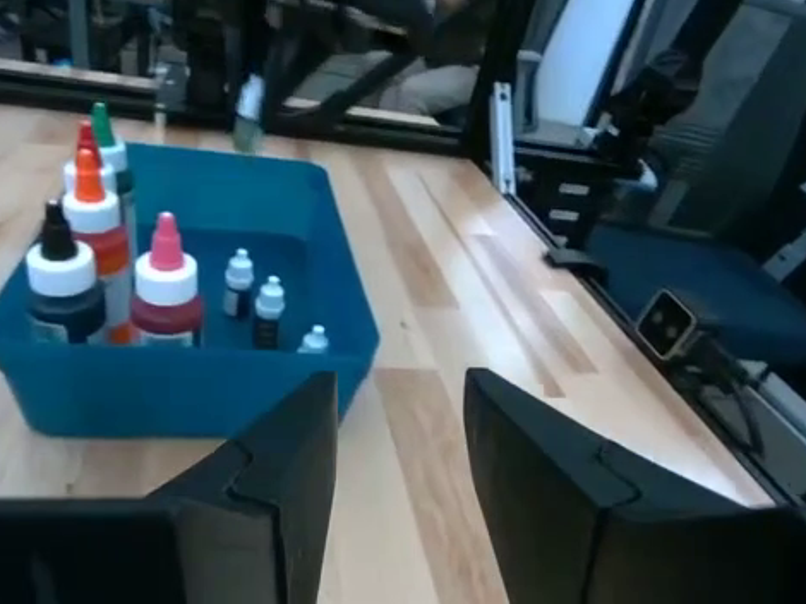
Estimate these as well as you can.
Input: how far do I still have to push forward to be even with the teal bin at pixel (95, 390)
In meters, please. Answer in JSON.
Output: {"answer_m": 0.139}
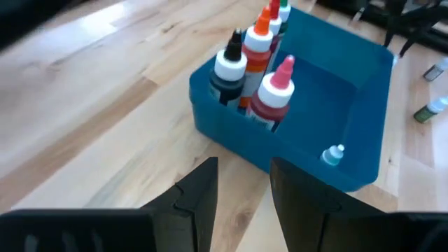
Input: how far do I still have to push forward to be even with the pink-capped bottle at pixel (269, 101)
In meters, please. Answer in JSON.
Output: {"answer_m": 0.086}
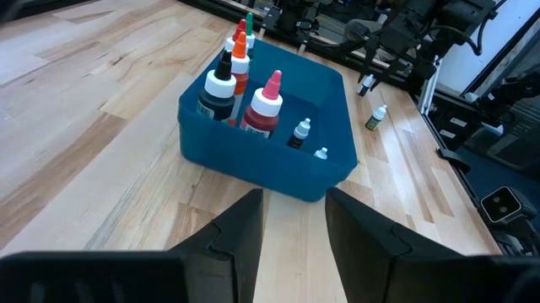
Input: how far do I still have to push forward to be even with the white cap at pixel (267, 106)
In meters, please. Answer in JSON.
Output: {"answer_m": 0.153}
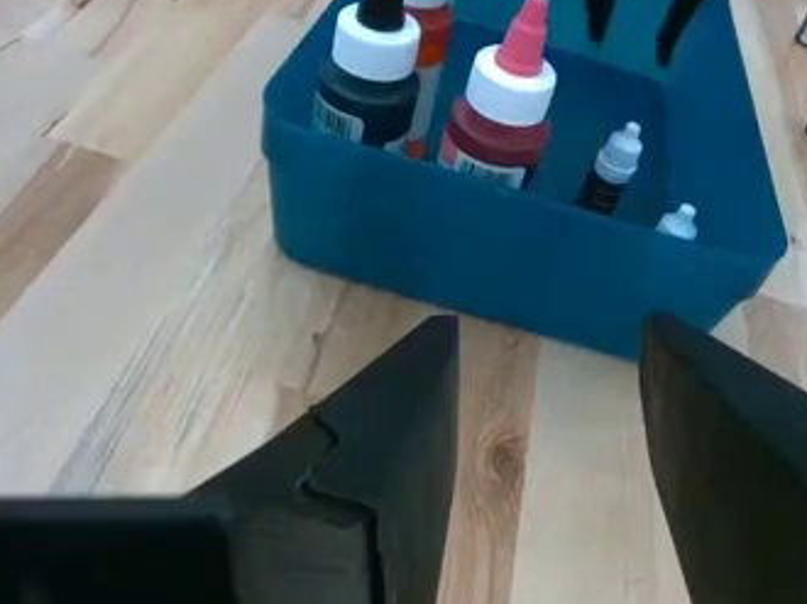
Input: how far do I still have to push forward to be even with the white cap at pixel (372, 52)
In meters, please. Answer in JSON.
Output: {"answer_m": 0.159}
